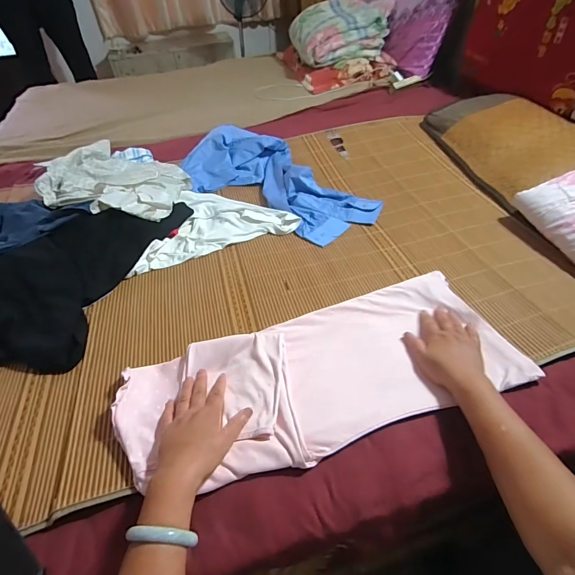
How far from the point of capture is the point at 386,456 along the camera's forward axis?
48.9 centimetres

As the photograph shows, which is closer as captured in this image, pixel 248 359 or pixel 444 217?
pixel 248 359

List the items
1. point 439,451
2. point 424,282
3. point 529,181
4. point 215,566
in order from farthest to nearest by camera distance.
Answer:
1. point 529,181
2. point 424,282
3. point 439,451
4. point 215,566

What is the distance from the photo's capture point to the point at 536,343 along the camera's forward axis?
580 millimetres

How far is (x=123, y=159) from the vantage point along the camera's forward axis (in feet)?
3.651

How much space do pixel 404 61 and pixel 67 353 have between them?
5.622 ft

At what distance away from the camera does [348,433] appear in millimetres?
500

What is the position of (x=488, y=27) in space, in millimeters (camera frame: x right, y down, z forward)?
(679, -882, 1206)

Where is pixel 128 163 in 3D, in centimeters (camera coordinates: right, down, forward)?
(-49.0, -38.4, 110.1)

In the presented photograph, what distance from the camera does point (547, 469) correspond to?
39.2 centimetres

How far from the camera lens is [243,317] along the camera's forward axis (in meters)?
0.681

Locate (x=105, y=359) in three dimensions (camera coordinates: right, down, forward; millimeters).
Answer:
(-318, 125, 624)

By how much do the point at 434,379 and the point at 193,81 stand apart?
1922 millimetres

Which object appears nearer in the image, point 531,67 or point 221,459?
point 221,459

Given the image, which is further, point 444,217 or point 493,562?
point 444,217

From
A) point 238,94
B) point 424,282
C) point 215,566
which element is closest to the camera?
point 215,566

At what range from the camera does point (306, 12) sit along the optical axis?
176.8 cm

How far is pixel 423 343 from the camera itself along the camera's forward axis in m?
0.586

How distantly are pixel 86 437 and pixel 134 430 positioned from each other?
0.081 meters

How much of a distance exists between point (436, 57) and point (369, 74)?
10.98 inches

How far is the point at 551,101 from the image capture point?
108.1 centimetres

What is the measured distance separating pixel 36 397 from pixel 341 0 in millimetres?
2146

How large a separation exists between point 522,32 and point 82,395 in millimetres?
1519
